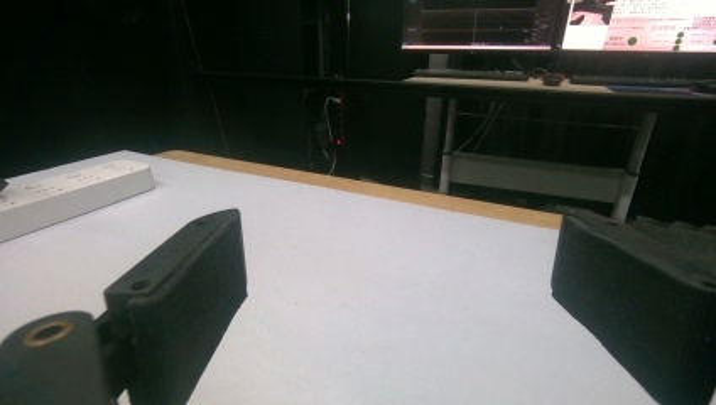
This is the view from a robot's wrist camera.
depth at the power strip at pixel (68, 194) (feet): 1.3
depth at the spot at pixel (326, 338) (feet): 0.8
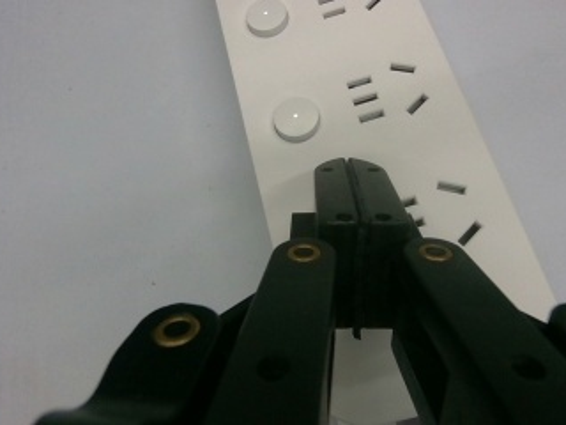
depth at the round button at pixel (296, 117) (feet): 0.4
depth at the power strip at pixel (361, 98) (feet): 0.4
